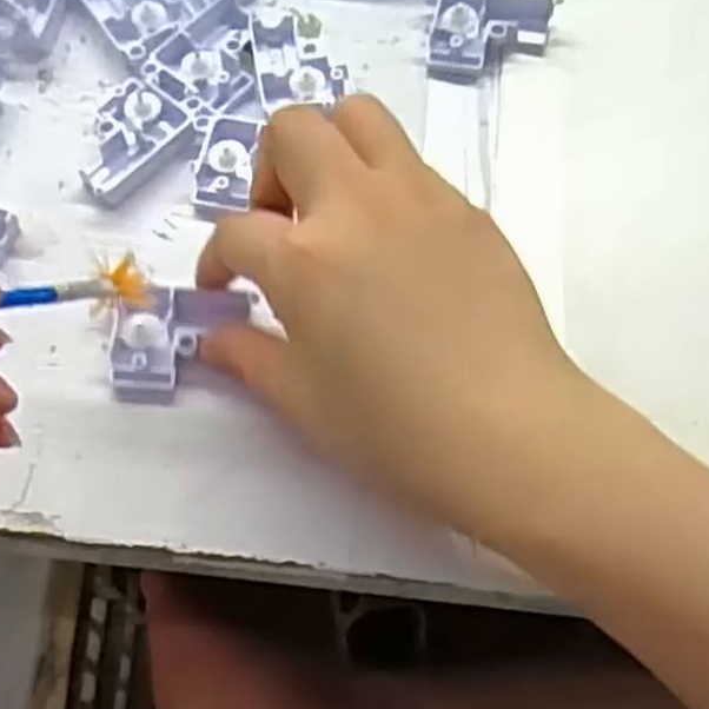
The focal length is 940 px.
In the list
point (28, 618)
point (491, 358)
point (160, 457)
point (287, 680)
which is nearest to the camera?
point (491, 358)

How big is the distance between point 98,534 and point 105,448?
0.097 ft

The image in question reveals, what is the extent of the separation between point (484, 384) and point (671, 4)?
0.791 feet

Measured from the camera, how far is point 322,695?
19.76 inches

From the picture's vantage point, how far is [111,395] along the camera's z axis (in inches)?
12.47

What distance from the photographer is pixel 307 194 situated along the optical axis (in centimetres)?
26.4

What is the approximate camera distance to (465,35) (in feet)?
1.21

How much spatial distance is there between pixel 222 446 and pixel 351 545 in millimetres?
54

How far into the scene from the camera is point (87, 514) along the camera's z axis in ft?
0.98

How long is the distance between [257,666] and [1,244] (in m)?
0.29

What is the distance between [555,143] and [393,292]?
0.496 feet

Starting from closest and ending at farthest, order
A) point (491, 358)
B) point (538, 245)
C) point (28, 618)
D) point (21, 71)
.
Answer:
point (491, 358) → point (538, 245) → point (21, 71) → point (28, 618)

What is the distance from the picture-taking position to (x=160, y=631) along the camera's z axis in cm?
53.2

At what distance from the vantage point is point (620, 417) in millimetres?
242

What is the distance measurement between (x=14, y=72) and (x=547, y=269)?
221 mm

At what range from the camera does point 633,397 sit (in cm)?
31.6

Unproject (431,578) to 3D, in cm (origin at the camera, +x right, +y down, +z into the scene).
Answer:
(2.4, 7.0, 29.2)

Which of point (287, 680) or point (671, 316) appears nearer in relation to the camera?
point (671, 316)

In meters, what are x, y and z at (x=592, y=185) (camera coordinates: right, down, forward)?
(0.088, -0.062, 0.352)

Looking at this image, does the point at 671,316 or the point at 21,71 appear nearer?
the point at 671,316

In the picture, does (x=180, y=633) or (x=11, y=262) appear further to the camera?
(x=180, y=633)

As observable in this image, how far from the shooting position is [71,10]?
383mm

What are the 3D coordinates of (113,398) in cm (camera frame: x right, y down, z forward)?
(-8.1, 1.5, 31.6)
